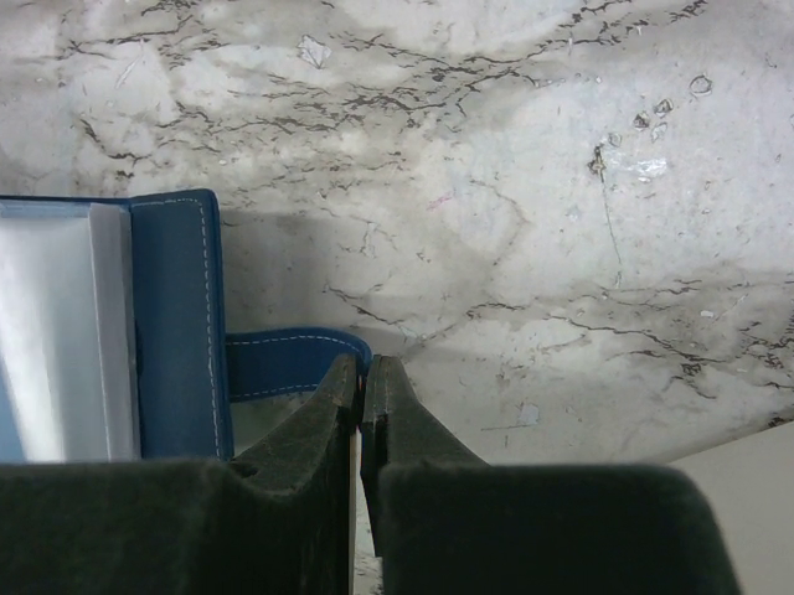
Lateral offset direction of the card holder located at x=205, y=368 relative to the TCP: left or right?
Left
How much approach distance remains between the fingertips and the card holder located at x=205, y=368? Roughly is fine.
9 mm
